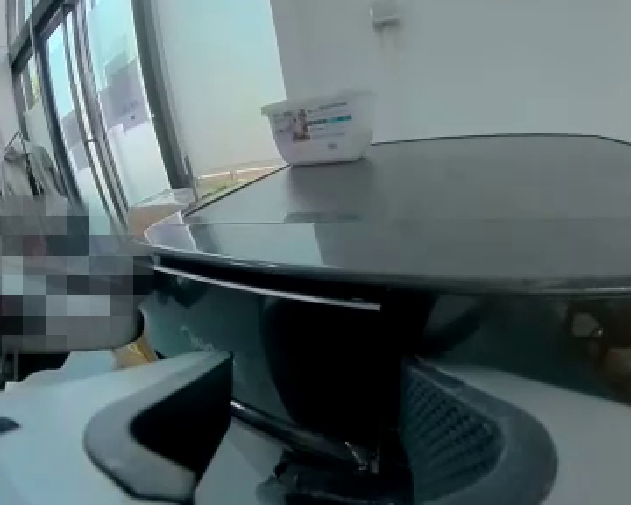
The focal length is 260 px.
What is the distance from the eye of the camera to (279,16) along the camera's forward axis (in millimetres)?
680

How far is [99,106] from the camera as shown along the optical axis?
4.832 ft

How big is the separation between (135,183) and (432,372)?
219.9 cm

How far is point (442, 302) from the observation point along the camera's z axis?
0.083 metres

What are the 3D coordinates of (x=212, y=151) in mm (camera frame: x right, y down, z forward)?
(-569, -551, 1335)

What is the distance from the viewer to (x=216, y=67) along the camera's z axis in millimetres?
1091

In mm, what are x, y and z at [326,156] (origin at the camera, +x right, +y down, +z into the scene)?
(16, -131, 345)

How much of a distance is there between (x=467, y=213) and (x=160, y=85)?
1.757m

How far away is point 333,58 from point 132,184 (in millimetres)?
1769

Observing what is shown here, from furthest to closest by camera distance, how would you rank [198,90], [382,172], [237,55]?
1. [198,90]
2. [237,55]
3. [382,172]

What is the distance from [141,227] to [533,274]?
1435mm

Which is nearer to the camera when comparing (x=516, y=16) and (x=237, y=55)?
(x=516, y=16)

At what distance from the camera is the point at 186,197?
3.783 ft

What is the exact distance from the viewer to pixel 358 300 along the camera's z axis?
0.093 m

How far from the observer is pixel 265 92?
1.077 metres

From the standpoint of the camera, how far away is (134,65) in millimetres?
1234

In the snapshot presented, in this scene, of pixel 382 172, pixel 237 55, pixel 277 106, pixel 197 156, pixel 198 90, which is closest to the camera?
pixel 382 172

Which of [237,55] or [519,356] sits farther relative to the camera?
[237,55]

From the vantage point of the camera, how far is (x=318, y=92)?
2.589 feet

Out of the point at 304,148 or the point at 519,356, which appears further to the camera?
the point at 304,148

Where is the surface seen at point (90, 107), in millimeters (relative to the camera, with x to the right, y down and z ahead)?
(-1747, -1076, 1478)

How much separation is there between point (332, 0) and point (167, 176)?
1372mm
